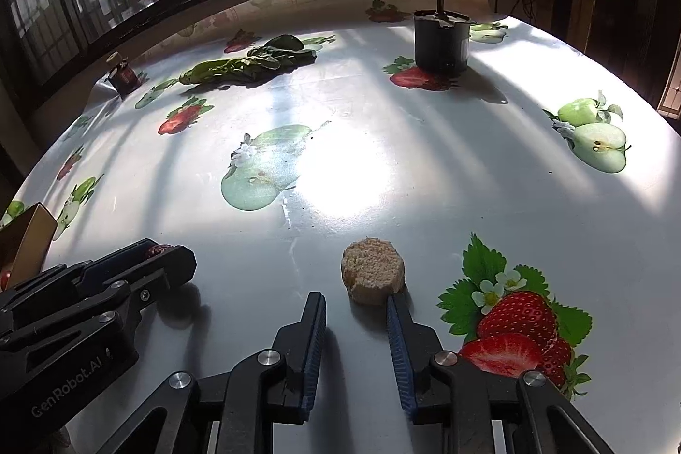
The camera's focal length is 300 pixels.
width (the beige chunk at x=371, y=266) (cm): 2.6
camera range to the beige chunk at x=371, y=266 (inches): 4.9
